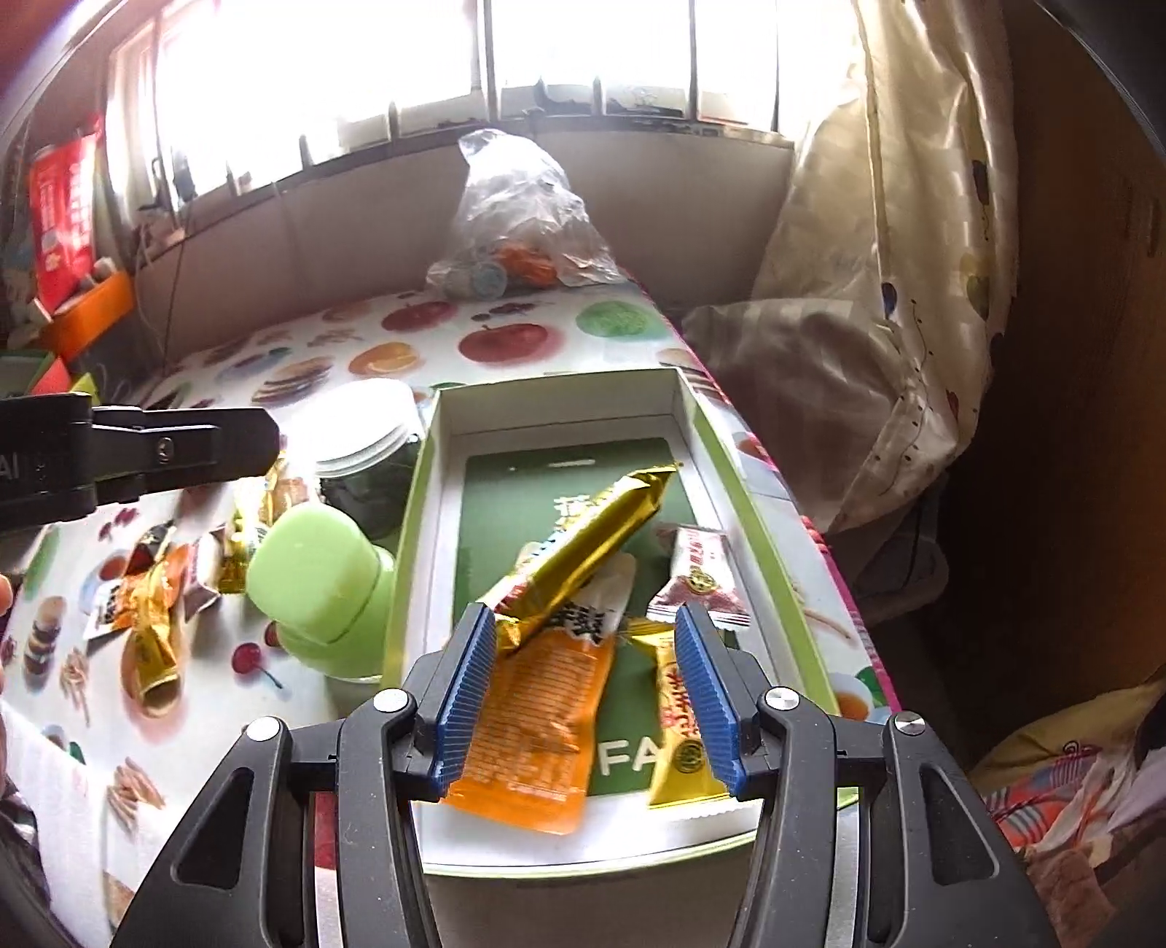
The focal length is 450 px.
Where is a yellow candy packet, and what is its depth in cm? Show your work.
Pixel: (584, 538)
Opposite edges: (557, 527), (596, 567)
Span in the image = √((596 − 557)² + (567 − 527)²) = 56 px
Real span ≈ 2.2 cm
Depth = focal length × real span / span in the image = 450 × 2.2 / 56 = 17.7 cm
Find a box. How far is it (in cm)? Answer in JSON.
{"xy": [625, 413], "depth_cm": 27.4}
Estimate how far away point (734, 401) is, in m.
0.560
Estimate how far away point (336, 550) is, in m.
0.136
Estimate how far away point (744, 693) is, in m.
0.078
